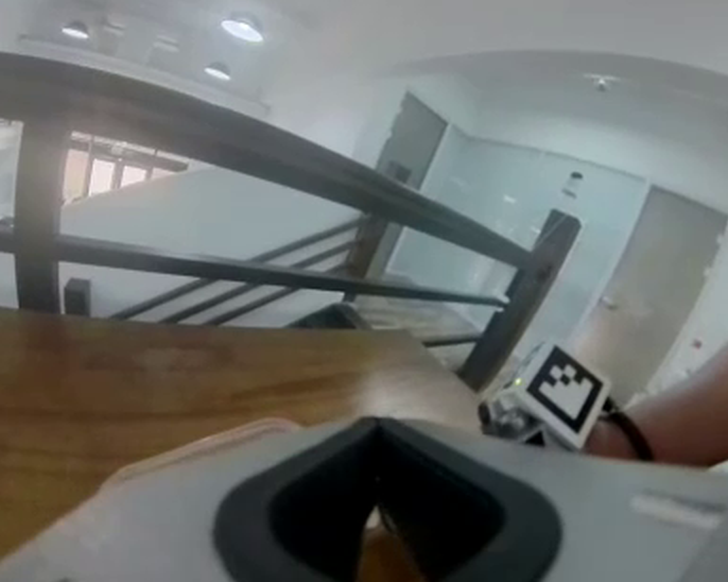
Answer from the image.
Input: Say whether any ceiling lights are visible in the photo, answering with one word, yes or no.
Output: Yes
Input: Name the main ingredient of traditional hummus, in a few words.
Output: Chickpeas
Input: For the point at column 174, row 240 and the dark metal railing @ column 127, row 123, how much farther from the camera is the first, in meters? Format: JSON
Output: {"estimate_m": 1.44}
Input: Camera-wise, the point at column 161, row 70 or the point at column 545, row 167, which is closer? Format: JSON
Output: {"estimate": "point at column 545, row 167"}
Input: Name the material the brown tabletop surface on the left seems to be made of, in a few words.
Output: Wood
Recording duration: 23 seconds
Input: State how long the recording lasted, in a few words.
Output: 23 seconds
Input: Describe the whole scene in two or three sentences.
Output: A tilted wide-angle view shows a brown surface next to a dark railing, with pale walls and doors beyond it. A person's arm reaches in from the right beside a small device bearing a black-and-white square marker. The dark tips of a gripper are at the bottom of the view.
